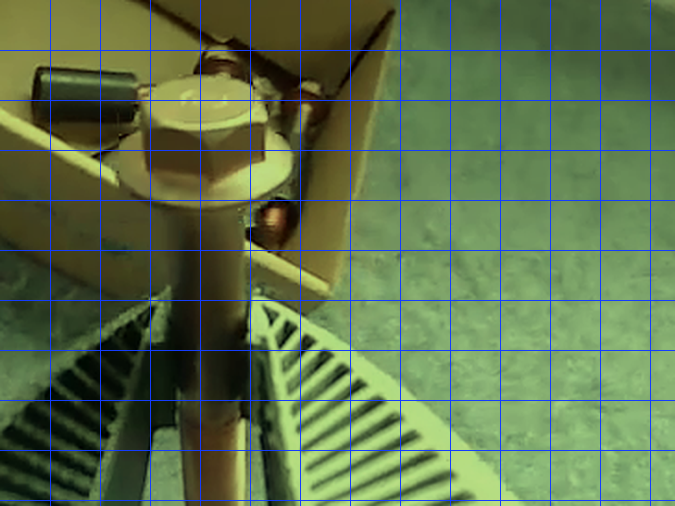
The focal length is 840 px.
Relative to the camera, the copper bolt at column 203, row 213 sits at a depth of 0.098 m.
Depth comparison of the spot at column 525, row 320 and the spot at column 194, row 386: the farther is the spot at column 525, row 320.
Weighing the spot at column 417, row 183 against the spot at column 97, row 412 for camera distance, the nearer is the spot at column 97, row 412.
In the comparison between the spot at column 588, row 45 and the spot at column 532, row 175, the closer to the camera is the spot at column 532, row 175.
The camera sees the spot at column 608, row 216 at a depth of 0.436 m.
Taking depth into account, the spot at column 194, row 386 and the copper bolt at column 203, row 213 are 0.035 m apart.
